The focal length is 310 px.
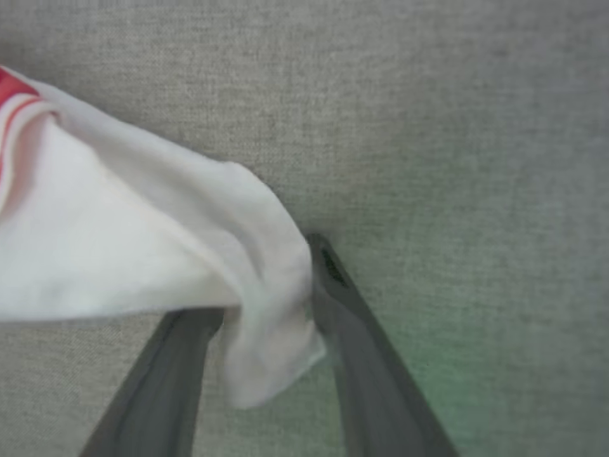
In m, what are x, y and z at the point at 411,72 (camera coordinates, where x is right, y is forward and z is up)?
(0.028, 0.084, 0.041)

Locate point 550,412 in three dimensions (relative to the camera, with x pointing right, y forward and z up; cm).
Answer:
(7.3, 9.7, -5.4)

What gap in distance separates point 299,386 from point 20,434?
5.06 inches

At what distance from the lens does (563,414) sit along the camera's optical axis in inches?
3.80

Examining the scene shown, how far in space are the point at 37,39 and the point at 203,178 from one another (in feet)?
0.26

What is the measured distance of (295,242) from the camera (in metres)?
0.09

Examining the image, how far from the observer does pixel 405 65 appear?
0.275 feet

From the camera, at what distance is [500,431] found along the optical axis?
99mm

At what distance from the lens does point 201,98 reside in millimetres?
86

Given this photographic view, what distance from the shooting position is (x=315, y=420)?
10.1 cm

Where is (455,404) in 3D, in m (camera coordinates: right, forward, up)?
(0.045, 0.098, -0.053)

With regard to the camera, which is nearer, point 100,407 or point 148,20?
point 148,20

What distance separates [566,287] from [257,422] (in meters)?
0.10

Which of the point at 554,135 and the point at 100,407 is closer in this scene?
the point at 554,135

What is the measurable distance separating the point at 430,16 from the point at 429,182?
43 millimetres

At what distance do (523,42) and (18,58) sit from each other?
0.15 m

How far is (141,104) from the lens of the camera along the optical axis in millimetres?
88

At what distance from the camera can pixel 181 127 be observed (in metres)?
0.09

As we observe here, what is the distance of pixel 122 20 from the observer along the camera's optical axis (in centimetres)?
8.6

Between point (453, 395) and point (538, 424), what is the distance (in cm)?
2.7

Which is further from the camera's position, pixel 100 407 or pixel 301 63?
pixel 100 407
